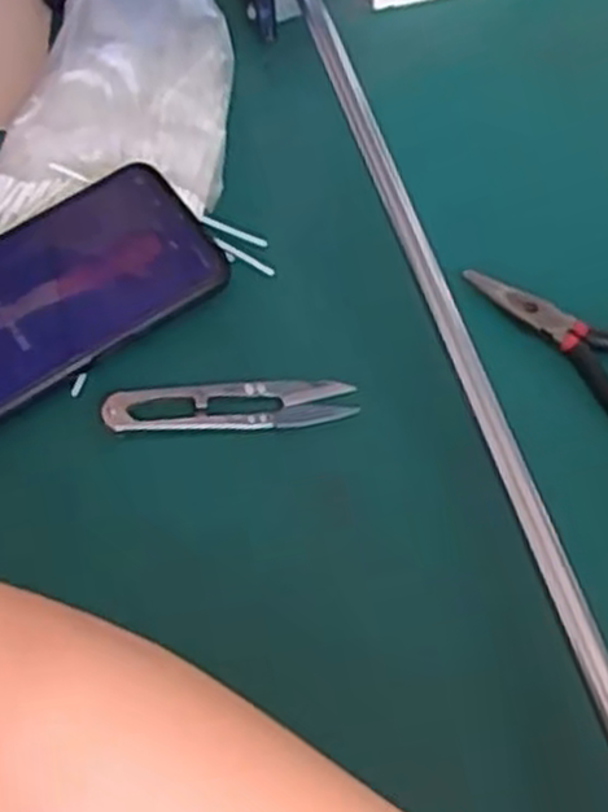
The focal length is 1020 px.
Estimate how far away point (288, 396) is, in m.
0.41
